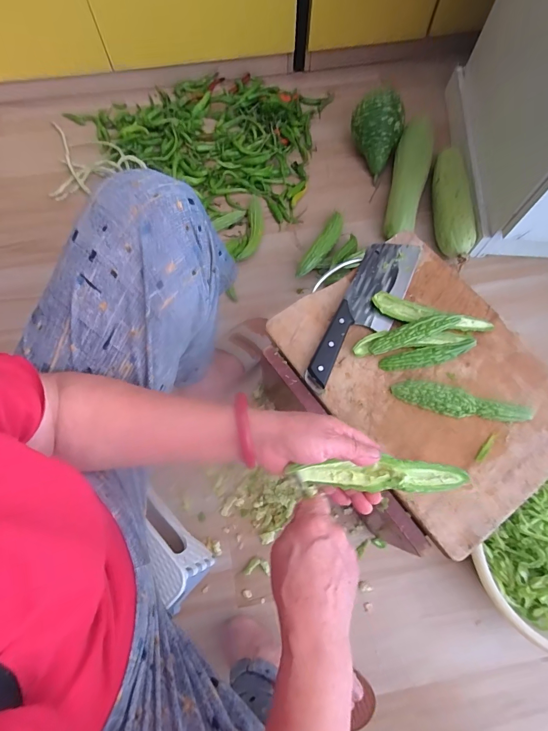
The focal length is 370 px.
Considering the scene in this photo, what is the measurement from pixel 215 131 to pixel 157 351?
2.716 ft

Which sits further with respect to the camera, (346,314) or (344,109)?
(344,109)

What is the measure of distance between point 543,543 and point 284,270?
69.0 cm

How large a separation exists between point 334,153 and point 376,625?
1.044m

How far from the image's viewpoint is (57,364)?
1.189 feet

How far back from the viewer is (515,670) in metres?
0.596

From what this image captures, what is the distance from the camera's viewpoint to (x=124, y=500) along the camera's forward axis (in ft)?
1.252

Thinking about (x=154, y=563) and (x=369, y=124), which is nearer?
(x=154, y=563)

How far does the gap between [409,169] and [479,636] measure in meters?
0.940

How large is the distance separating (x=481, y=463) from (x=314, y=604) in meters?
0.314

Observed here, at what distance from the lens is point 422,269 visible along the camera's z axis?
569mm

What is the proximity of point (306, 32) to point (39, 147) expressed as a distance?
75.3 cm

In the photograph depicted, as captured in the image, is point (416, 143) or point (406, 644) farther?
point (416, 143)

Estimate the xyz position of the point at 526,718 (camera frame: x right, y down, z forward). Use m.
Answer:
(0.397, 0.556, 0.577)

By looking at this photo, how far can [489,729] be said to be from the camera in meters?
0.572

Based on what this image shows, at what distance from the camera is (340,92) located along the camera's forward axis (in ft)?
3.302

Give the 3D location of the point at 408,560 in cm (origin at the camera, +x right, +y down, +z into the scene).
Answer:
(23.6, 34.3, 64.4)

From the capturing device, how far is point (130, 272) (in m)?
0.350

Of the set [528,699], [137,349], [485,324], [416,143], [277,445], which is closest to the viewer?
[277,445]

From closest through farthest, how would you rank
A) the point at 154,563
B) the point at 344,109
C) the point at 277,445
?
the point at 277,445, the point at 154,563, the point at 344,109

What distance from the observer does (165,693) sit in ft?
1.050

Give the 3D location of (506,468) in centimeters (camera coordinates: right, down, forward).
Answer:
(30.0, 13.3, 47.2)

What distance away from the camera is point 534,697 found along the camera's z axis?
0.583 m
